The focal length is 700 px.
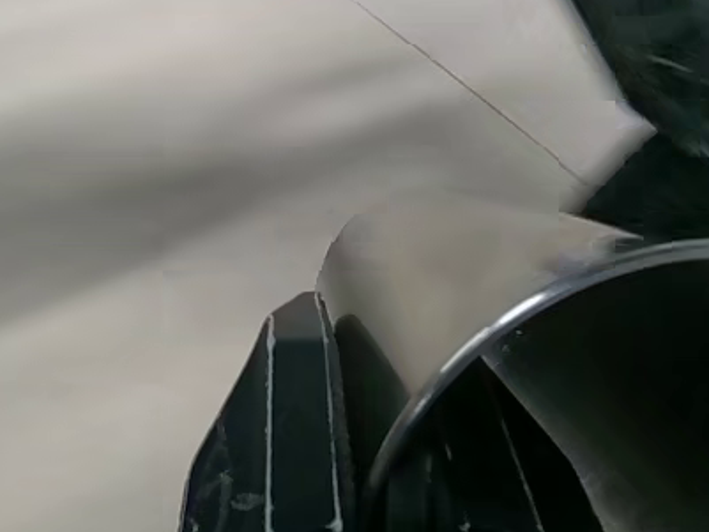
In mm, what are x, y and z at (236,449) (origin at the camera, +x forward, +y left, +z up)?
(64, 11, -17)

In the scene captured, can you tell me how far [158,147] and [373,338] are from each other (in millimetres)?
199

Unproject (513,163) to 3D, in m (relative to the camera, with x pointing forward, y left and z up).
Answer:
(0.291, -0.064, 0.042)

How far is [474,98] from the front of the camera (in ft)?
1.04

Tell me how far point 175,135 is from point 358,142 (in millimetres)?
72

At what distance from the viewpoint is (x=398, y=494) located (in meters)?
0.06

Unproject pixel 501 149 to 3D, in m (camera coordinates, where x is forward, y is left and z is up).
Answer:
(0.296, -0.060, 0.049)

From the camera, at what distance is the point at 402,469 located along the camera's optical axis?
64 millimetres

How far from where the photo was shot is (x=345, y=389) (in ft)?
0.24

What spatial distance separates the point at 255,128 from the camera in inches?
10.65

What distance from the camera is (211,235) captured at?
0.746 ft

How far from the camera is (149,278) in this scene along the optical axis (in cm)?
21.0

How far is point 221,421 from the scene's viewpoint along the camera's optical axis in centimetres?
6.7

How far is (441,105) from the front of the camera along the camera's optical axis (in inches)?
12.14

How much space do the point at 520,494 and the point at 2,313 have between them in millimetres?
174
